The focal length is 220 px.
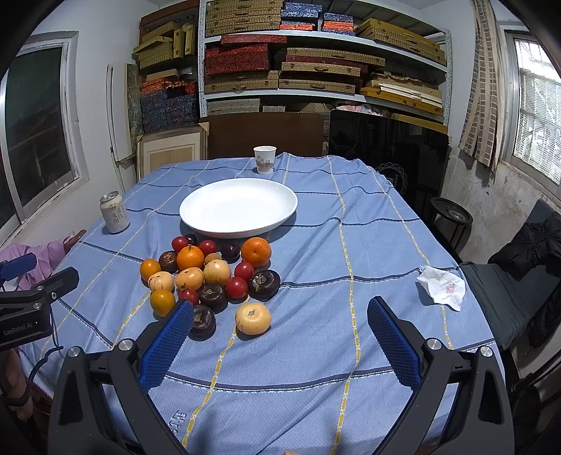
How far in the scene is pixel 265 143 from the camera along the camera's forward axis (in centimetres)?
142.3

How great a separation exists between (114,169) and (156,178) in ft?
3.408

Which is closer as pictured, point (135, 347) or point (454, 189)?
point (135, 347)

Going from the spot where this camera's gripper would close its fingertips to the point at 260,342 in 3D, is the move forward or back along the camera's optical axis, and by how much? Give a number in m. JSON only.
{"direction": "forward", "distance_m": 0.102}

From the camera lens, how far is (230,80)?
1.175 meters

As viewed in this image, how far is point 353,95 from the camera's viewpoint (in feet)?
4.003

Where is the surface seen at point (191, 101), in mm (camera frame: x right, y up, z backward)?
(-700, 1068, -1321)

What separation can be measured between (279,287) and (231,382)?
153mm

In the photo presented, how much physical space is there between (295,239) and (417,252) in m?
0.242

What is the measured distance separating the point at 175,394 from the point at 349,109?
1.668 m

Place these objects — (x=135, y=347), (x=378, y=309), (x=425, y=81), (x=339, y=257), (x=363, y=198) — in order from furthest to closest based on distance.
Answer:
(x=425, y=81) → (x=363, y=198) → (x=339, y=257) → (x=378, y=309) → (x=135, y=347)

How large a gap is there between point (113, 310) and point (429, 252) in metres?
0.568

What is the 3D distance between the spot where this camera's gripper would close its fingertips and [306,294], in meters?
0.180

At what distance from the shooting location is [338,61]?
3.623ft

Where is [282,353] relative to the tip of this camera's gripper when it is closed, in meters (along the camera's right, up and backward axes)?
(0.000, -0.095, -0.094)

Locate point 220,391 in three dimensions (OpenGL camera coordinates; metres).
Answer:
(-0.065, -0.162, -0.180)

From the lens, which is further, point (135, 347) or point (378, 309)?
point (378, 309)

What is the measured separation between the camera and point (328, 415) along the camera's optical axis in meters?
0.158

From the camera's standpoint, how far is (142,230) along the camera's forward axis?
1.401 ft

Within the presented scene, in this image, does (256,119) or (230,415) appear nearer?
(230,415)

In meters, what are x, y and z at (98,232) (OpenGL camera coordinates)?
(-0.479, 0.016, -0.412)

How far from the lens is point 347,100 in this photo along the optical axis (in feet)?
4.216

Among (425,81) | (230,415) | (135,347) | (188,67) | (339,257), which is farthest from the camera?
(188,67)

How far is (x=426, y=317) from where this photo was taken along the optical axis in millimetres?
244

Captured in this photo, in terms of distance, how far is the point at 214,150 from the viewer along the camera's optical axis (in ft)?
4.744

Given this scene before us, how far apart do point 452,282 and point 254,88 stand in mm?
1537

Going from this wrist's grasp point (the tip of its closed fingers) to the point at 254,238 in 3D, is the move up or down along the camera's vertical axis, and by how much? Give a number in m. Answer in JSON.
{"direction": "up", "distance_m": 0.036}
